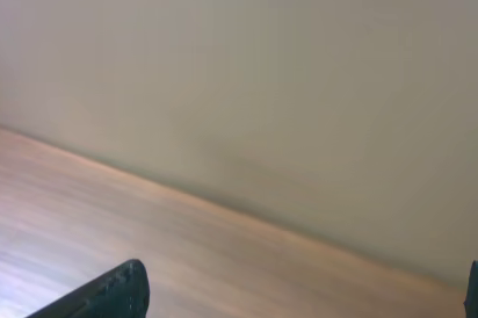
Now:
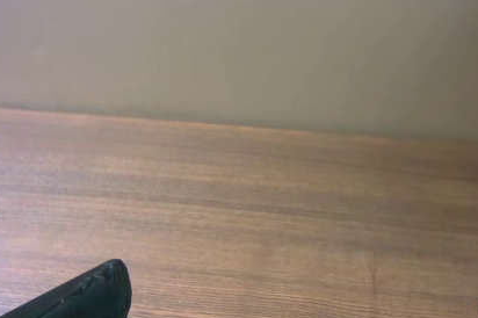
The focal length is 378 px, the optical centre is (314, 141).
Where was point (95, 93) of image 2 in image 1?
[166, 166]
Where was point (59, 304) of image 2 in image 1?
on the gripper
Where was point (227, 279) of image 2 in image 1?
out of view
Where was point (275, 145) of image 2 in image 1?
[311, 270]
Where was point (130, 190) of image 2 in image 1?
[164, 312]
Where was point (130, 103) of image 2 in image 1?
[193, 182]
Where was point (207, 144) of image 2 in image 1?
[247, 254]
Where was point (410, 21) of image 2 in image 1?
out of view
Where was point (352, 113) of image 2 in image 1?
[398, 245]
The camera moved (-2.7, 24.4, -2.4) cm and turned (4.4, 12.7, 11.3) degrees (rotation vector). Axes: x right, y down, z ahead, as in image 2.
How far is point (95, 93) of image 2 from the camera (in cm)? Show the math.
Same point in image 1: (166, 166)
Lens distortion: small
Without the rotation = (166, 166) rotated by (-4.4, -12.7, -11.3) degrees = (69, 242)
Shift in y = 242 - 93 = 149 px
Pixels from centre = 242 - 141 = 101 px
Depth = (focal length * move down - pixels from centre * move ahead) / shift = (378 * 24.4 - 101 * (-2.4)) / 149 = (9223.2 - (-242.4)) / 149 = 9465.6 / 149 = 63.5 cm
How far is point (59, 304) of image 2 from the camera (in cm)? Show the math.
Same point in image 1: it moves with the camera, so can't triangulate
Depth by eye ≈ 6.9 cm
